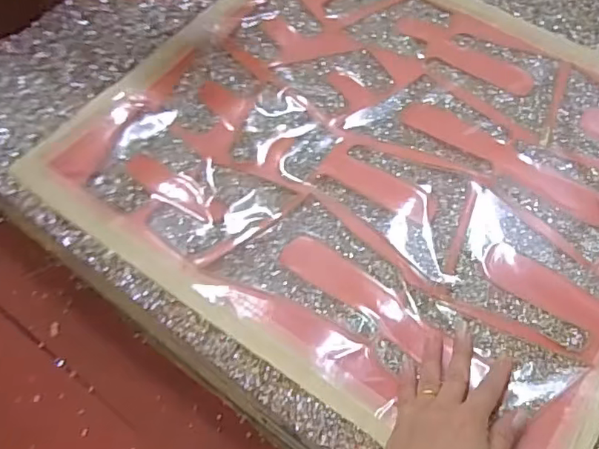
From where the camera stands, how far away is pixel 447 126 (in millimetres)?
546

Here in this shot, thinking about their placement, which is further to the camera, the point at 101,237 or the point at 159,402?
the point at 101,237

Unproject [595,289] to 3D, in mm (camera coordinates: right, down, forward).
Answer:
(252, 55, 422)

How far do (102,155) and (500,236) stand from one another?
0.396m

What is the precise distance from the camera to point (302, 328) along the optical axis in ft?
1.520

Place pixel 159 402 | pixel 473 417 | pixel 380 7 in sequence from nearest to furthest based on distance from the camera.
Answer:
pixel 473 417 < pixel 159 402 < pixel 380 7

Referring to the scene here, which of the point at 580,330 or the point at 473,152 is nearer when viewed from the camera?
the point at 580,330

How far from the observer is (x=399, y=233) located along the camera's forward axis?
0.494 m

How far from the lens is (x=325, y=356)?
44.6 centimetres

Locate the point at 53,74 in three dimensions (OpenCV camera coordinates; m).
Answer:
(-0.255, -0.162, 0.676)

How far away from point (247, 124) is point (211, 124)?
3.8 centimetres

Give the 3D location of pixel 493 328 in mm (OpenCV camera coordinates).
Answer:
(161, 86, 426)

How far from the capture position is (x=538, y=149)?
50.6 cm

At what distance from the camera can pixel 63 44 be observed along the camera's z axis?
2.317 ft

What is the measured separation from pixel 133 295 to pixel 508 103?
401 millimetres

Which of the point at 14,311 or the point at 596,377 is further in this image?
the point at 14,311

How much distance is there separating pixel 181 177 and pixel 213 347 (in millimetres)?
182

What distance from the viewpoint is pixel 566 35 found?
57.6cm

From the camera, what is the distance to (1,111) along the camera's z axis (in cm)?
65.3

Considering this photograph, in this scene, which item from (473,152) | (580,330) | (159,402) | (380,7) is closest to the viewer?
(580,330)

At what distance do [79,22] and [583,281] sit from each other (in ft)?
2.066

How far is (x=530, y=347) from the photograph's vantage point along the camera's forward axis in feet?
1.356

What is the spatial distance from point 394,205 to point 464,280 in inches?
3.98
